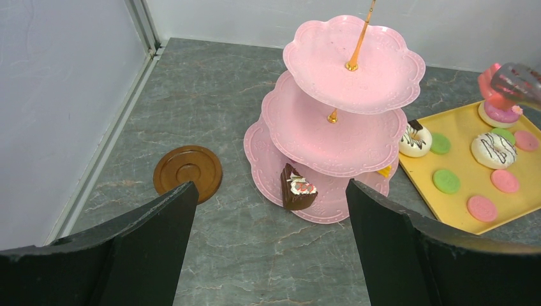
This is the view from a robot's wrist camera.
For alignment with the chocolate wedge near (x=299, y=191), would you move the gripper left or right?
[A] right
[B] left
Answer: A
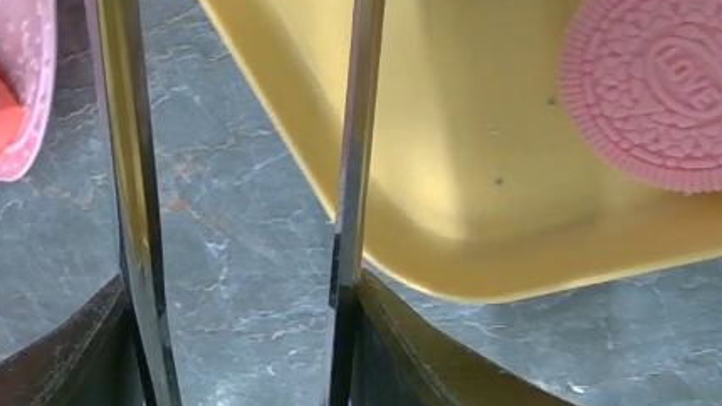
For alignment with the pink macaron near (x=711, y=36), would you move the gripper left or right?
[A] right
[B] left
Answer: A
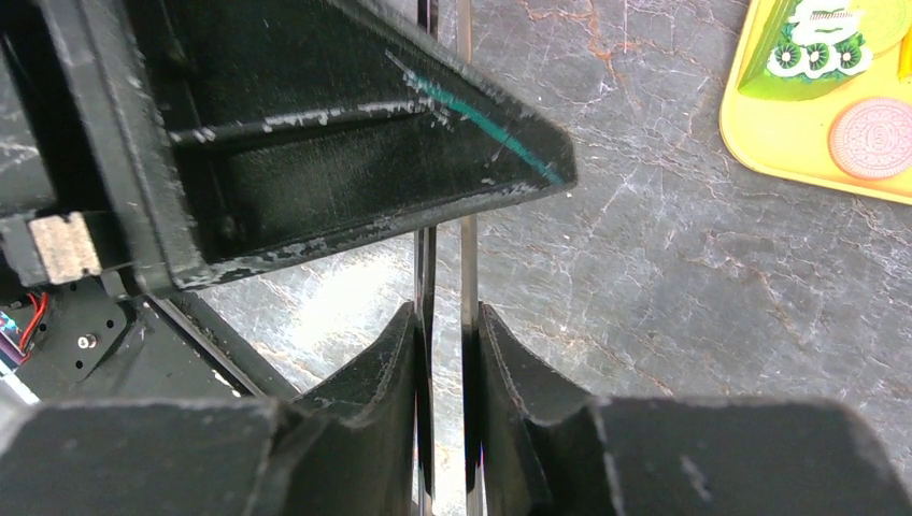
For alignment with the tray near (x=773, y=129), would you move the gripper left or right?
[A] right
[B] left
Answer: A
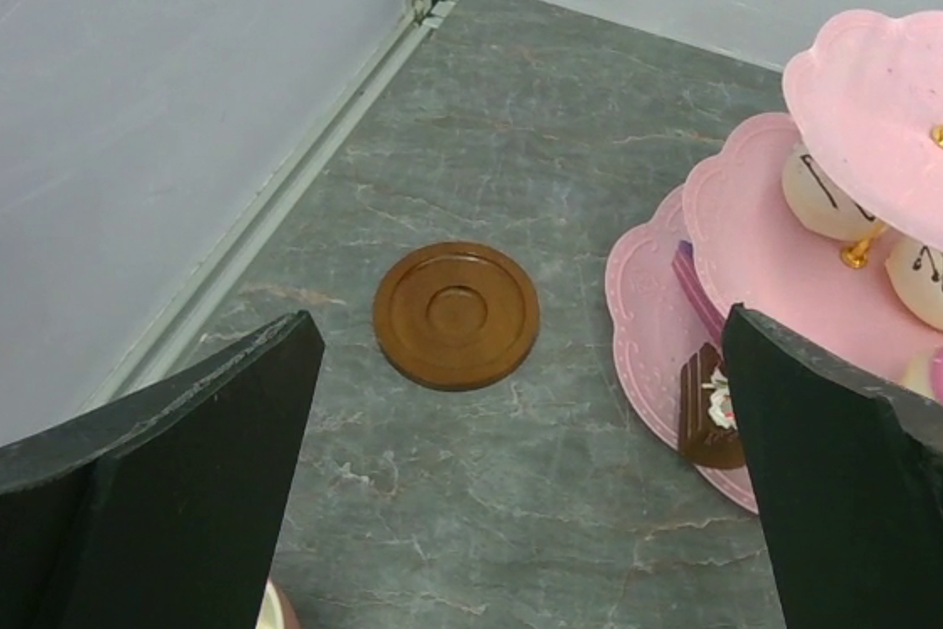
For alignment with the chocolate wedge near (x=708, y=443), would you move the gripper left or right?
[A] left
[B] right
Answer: B
